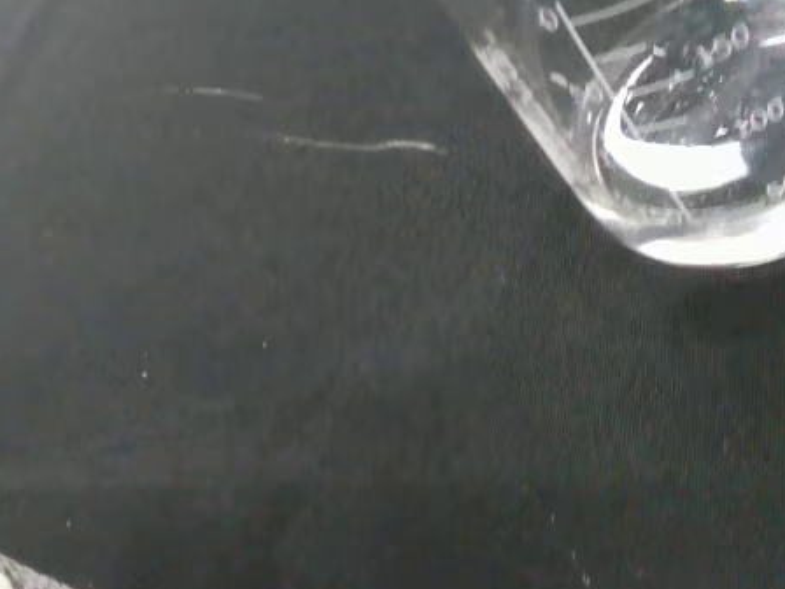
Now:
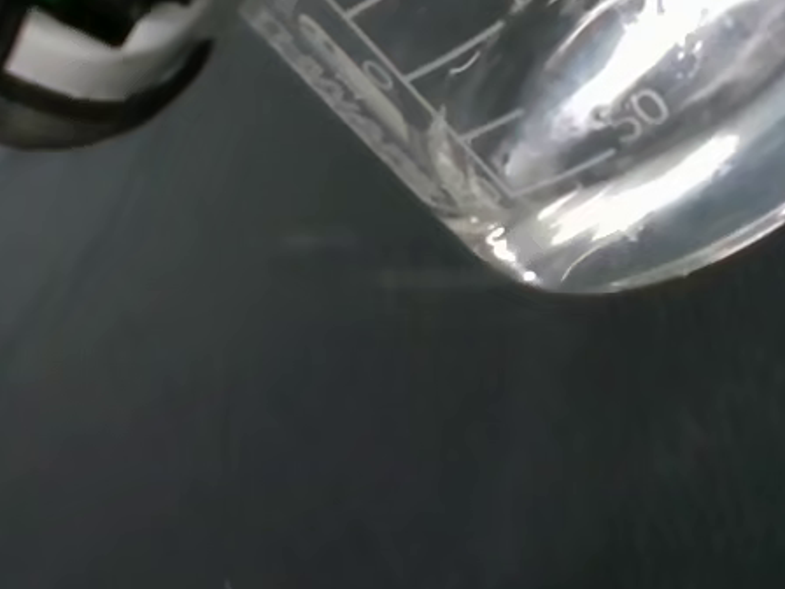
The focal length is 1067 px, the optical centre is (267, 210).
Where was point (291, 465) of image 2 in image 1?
[197, 275]
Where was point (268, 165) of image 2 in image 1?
[180, 7]
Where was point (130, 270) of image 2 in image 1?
[50, 94]
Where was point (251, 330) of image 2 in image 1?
[164, 160]
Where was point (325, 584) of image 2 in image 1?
[221, 366]
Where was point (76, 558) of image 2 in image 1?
[13, 341]
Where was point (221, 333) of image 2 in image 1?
[137, 161]
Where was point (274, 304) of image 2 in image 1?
[184, 138]
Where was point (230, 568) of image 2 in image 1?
[146, 353]
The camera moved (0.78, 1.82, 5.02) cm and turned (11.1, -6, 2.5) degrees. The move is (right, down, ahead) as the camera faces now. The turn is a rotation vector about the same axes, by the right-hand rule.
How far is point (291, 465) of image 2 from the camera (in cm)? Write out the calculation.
In image 1: (197, 275)
Lens distortion: small
With the camera's turn undone = (197, 275) rotated by (-11.1, 6, -2.5) degrees = (316, 488)
Parallax in x = 316 - 291 = 25 px
Pixels from centre = 316 - 267 = 49 px
Depth = (focal length · move right - pixels from centre · move ahead) / parallax = (1067 · 0.78 - 49 · 5.02) / 25 = (832.26 - 245.98) / 25 = 586.28 / 25 = 23.5 cm
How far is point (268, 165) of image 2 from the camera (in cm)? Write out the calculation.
In image 1: (180, 7)
Lens distortion: small
With the camera's turn undone = (180, 7) rotated by (-11.1, 6, -2.5) degrees = (289, 218)
Parallax in y = 218 - 165 = 53 px
Pixels from centre = 218 - 210 = 8 px
Depth = (focal length · move down - pixels from centre · move ahead) / parallax = (1067 · 1.82 - 8 · 5.02) / 53 = (1941.94 - 40.16) / 53 = 1901.78 / 53 = 35.9 cm
